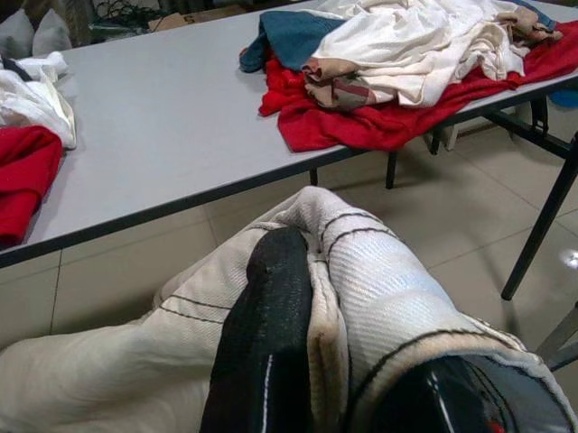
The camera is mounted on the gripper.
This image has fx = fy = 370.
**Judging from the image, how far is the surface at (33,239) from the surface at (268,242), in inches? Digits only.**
13.6

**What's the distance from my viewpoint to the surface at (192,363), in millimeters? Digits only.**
105

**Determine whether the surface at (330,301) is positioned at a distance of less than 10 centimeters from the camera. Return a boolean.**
true

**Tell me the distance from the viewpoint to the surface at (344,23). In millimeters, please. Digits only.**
564

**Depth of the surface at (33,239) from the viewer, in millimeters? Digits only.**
336

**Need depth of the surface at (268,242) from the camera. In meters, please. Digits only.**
0.080

